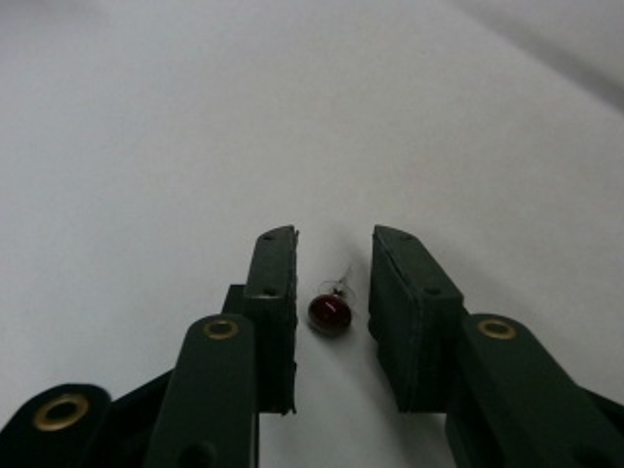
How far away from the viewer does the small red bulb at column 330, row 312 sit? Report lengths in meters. 0.106 meters.
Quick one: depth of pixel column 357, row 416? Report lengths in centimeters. 10.3 centimeters.
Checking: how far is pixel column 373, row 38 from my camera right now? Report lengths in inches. 6.4 inches.
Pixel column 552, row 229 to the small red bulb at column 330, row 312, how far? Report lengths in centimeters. 6.7 centimeters.
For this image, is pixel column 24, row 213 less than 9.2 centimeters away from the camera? Nope.
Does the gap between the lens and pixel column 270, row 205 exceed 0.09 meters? Yep.
